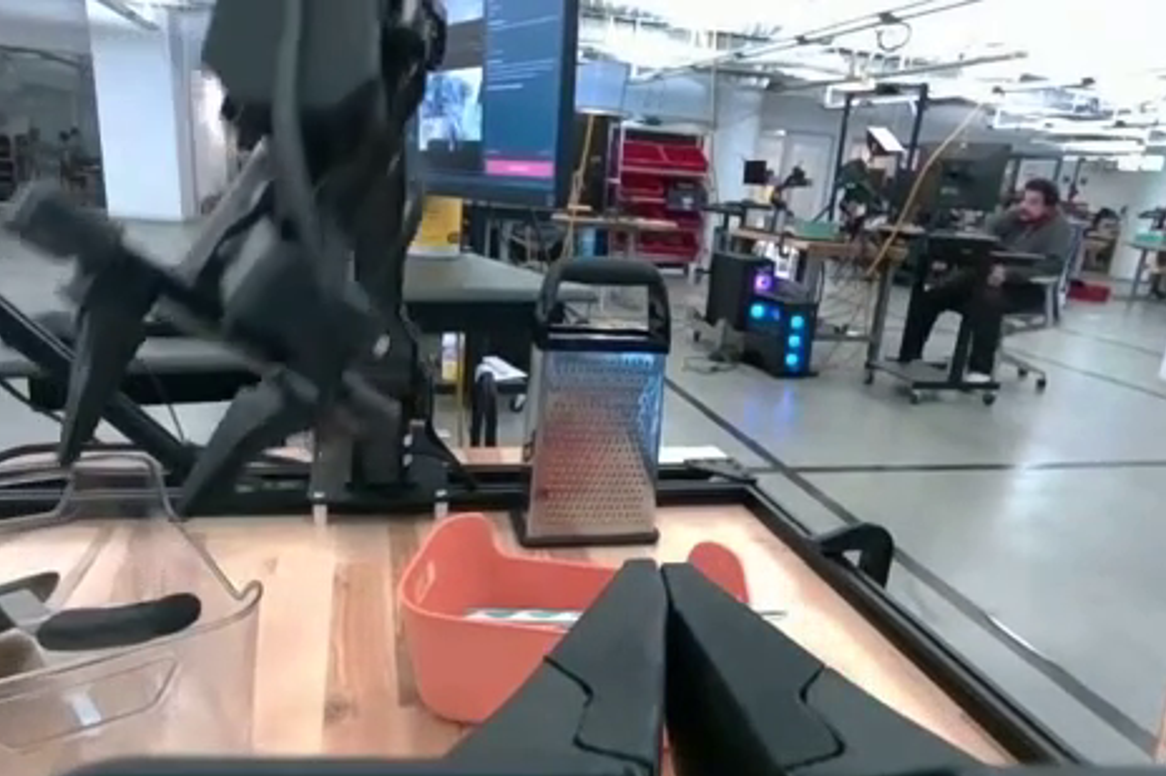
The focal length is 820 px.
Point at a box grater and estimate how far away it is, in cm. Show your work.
Position in the image: (596, 362)
Opposite edges: (585, 544), (604, 259)
Size in the image = √((604 - 585)² + (544 - 259)²) = 286 px
True size ≈ 24.9 cm
Depth = focal length × true size / size in the image = 820 × 24.9 / 286 = 71.4 cm
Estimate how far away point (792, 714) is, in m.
0.07
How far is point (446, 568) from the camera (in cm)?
54.3
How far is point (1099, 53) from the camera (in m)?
5.23
